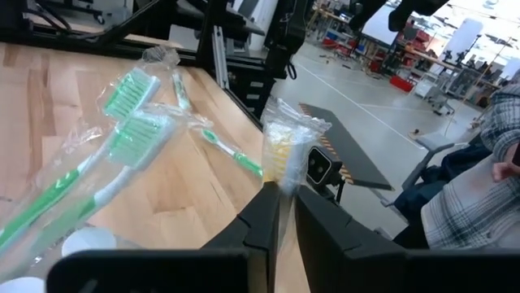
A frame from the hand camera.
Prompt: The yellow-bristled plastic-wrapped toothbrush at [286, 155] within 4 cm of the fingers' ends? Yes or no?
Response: yes

